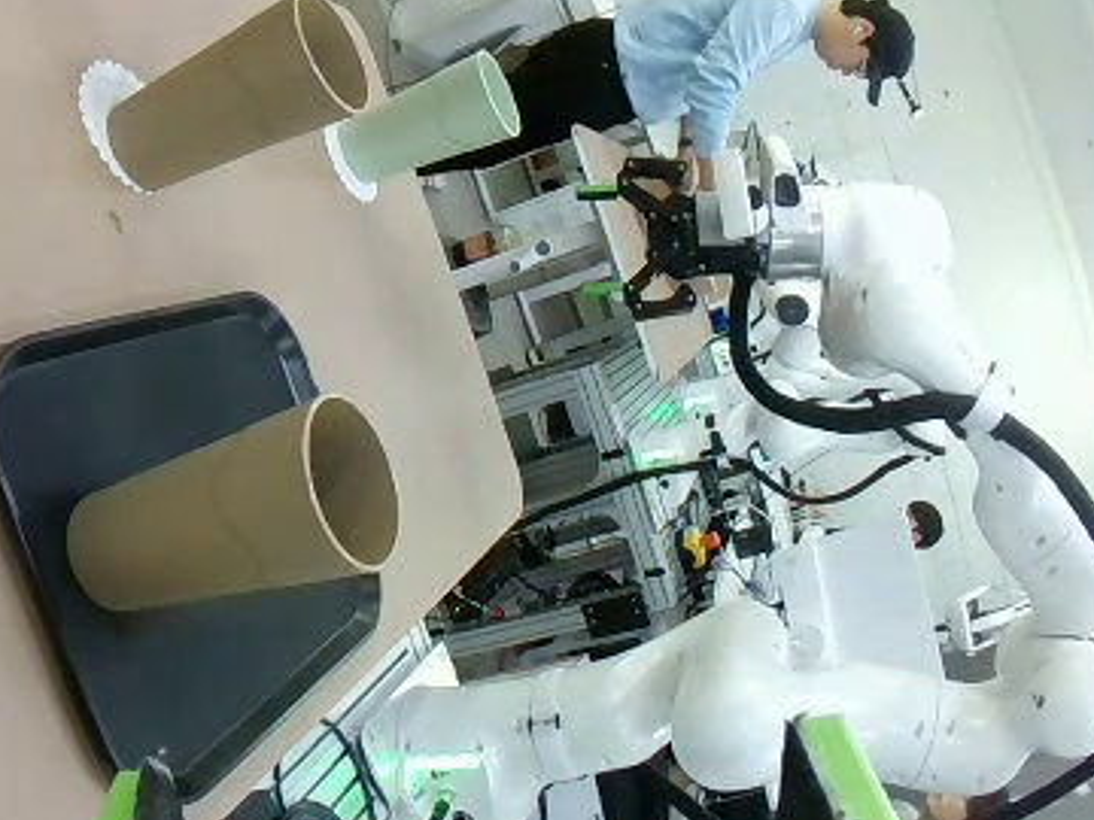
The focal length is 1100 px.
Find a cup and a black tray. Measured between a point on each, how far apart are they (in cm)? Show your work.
Cup: at (275, 505), depth: about 48.8 cm
Black tray: at (86, 405), depth: about 60.0 cm
Offset across the image: about 13.0 cm
Depth offset = 60.0 - 48.8 = 11.2 cm
Distance = sqrt(offset across the image^2 + depth offset^2) = sqrt(13.0^2 + 11.2^2) = 17.2 cm
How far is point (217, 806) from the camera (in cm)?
60.0
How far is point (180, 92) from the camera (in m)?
0.66
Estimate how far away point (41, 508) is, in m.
0.55
